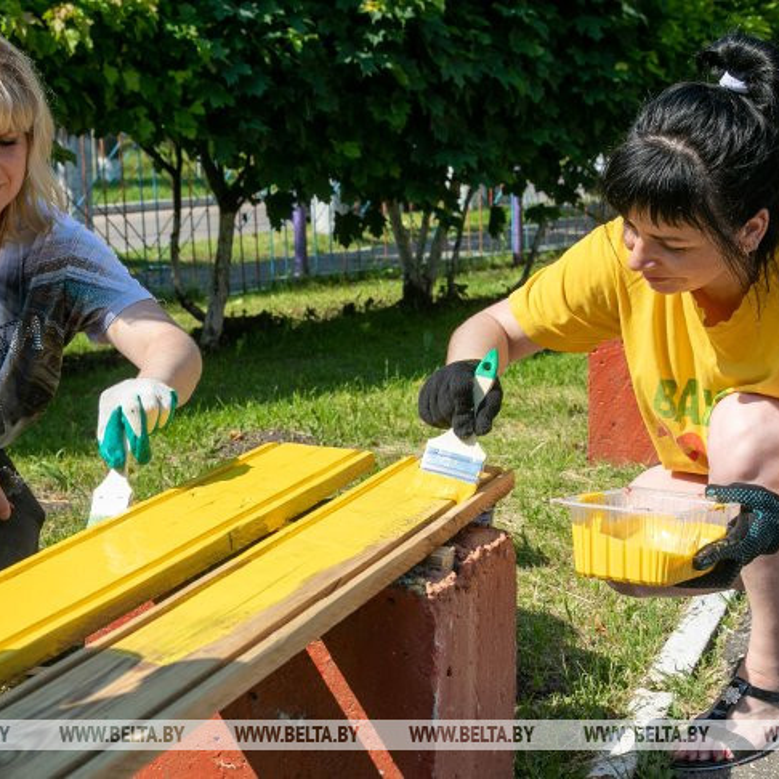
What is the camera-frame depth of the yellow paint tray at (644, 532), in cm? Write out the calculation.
Edge pixels: (552, 500), (732, 520)
Real span across the view: about 32.2 cm
Span in pixels = sqrt((732 - 552)^2 + (520 - 500)^2) = 181 px
Focal length: about 1370 px
Distance = focal length * real span / span in pixels = 1370 * 32.2 / 181 = 243.7 cm
